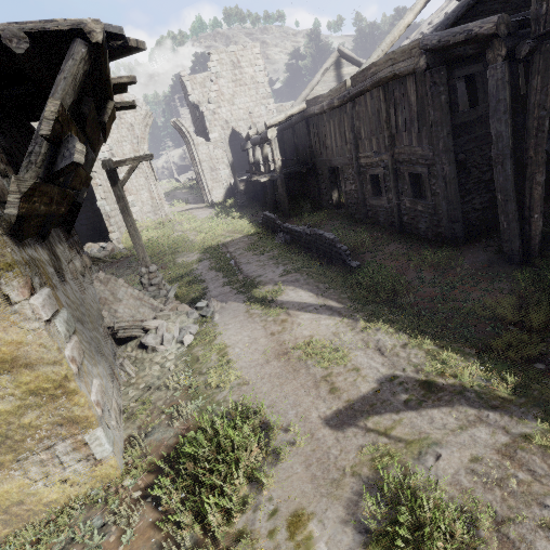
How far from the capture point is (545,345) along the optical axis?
5.75m

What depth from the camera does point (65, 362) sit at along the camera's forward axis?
4.92m

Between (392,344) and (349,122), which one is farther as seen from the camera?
(349,122)

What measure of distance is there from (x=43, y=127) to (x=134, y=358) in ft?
20.0

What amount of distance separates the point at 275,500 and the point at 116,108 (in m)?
9.54

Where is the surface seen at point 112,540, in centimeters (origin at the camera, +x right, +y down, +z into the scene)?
(-208, 340, 455)

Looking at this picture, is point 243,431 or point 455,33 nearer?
point 243,431

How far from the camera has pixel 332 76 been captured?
888 inches

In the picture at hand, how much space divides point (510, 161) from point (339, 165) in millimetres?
8820

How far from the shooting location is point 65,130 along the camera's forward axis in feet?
16.1

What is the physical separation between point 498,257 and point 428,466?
23.2 ft

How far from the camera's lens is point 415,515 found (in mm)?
3744

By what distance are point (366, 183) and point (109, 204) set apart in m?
17.5

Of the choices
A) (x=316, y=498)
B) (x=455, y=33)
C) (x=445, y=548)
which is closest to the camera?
(x=445, y=548)

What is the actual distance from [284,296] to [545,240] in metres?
7.34

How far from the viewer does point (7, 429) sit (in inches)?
187

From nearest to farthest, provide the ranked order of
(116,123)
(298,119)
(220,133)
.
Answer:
(298,119) < (116,123) < (220,133)

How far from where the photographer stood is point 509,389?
4.92 meters

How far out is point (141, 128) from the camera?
26.1m

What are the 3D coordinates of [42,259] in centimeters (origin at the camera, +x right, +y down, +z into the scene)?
(-367, -25, 564)

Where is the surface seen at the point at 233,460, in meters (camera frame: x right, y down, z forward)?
(-0.55, 2.47, 4.66)

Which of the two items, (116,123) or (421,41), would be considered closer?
(421,41)

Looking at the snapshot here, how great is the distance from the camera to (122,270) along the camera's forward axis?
56.1ft
